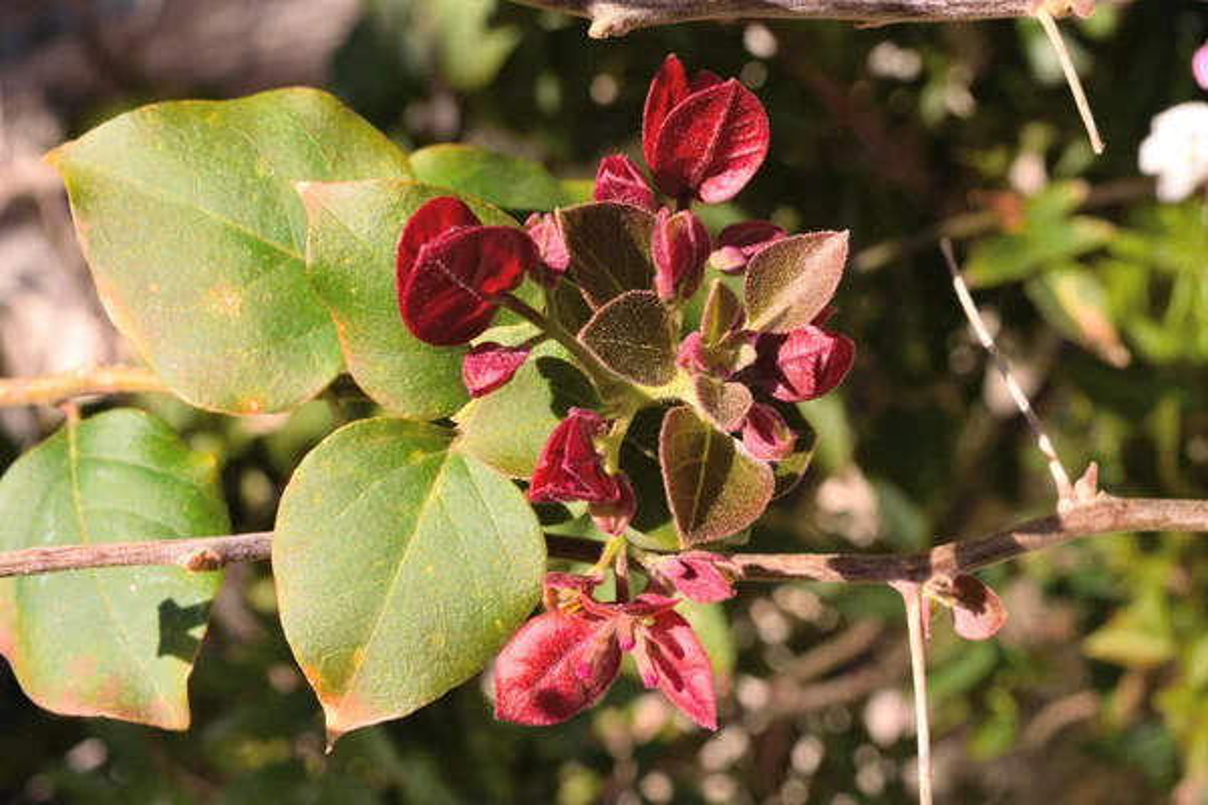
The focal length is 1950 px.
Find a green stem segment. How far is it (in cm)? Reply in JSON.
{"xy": [568, 345], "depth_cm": 23.2}
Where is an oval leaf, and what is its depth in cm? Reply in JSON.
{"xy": [218, 238], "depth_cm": 26.0}
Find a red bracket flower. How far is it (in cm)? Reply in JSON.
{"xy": [594, 655], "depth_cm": 23.5}
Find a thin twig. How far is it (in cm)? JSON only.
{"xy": [1007, 375], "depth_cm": 25.8}
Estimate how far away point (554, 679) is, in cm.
23.5
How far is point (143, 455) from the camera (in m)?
0.285
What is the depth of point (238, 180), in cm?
26.3
